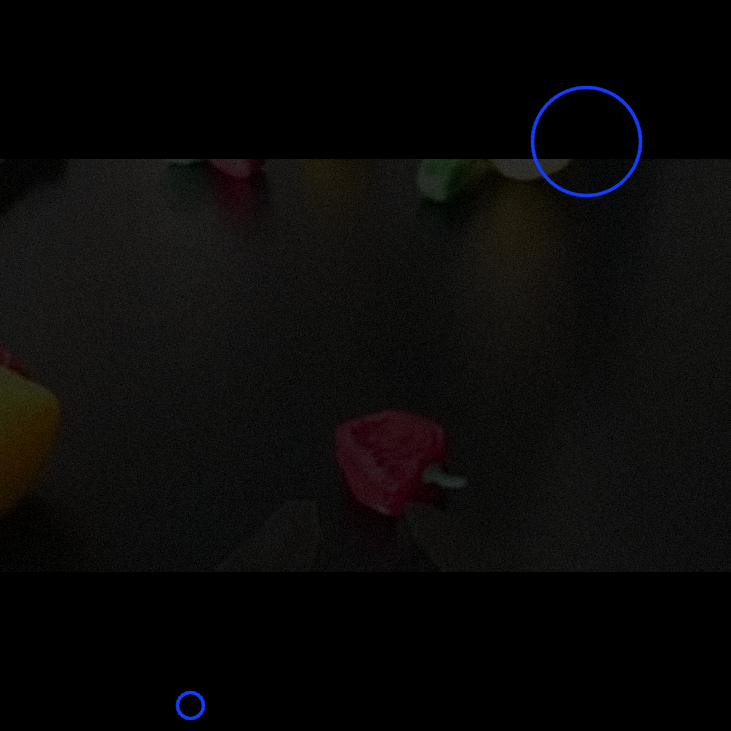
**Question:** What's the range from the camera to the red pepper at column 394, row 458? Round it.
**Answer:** approx. 10in

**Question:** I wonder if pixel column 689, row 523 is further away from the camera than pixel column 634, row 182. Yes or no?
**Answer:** no

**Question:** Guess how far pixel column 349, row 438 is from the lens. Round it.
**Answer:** approx. 10in

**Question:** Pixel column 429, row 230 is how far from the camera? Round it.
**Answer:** approx. 16in

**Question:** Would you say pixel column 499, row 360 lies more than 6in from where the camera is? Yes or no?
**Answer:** yes

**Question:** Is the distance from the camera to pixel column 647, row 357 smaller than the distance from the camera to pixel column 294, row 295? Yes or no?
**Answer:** yes

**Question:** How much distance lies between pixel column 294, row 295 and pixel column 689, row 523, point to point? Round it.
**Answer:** approx. 8in

